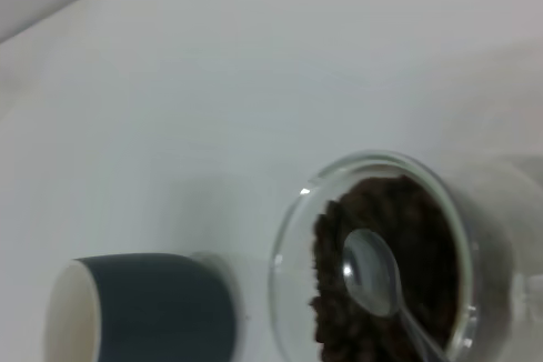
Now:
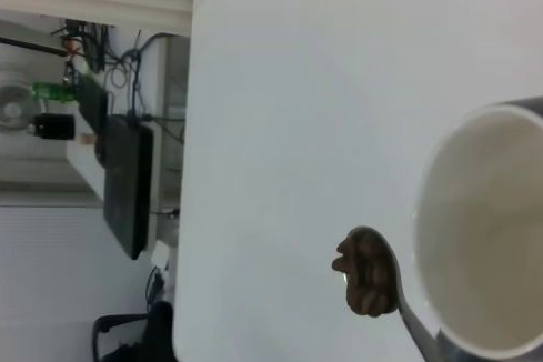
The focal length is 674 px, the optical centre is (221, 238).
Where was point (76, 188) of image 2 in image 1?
out of view
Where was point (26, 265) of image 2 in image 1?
out of view
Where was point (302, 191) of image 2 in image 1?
[26, 328]
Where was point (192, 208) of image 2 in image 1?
out of view
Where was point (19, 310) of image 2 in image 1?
out of view
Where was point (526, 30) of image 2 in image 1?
[138, 216]
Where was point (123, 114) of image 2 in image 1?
out of view
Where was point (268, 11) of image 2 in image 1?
[5, 189]
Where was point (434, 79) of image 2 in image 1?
[99, 244]
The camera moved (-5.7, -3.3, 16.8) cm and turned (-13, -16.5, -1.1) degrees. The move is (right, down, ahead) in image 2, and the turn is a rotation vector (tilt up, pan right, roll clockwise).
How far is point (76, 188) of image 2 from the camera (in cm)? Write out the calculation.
Match in image 1: out of view, so can't triangulate
Depth by eye ≈ 289.4 cm
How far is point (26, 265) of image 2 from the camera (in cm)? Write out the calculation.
Match in image 1: out of view, so can't triangulate
Depth by eye ≈ 278.9 cm
